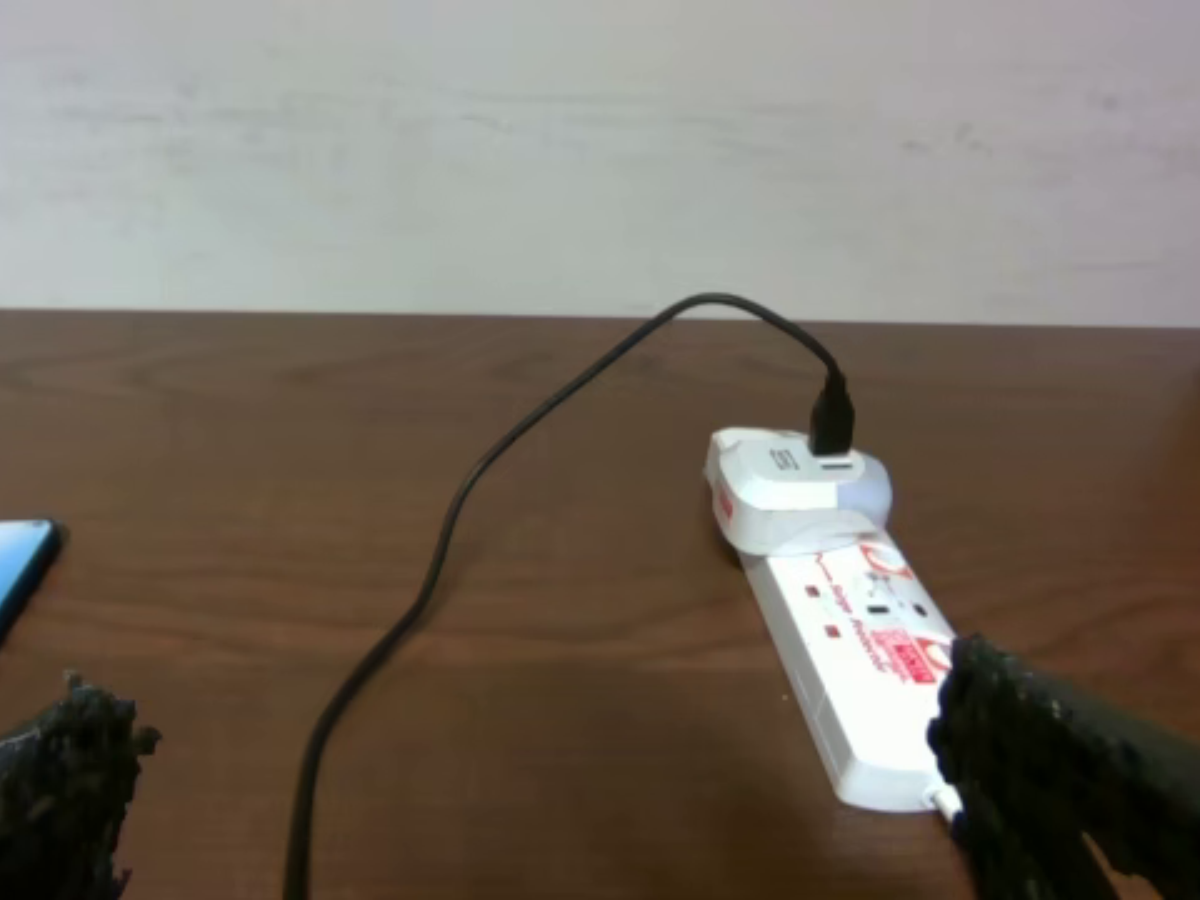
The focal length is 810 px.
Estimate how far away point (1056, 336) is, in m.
0.601
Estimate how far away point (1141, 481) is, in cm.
43.6
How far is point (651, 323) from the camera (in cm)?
59.3
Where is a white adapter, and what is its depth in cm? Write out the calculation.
Position in the image: (858, 628)
Edges: (776, 641), (915, 580)
Apparent span = √((915 - 776)² + (641 - 580)²) = 152 px
Actual span ≈ 6.2 cm
Distance from the camera = focal length · actual span / apparent span = 810 · 6.2 / 152 = 33.0 cm
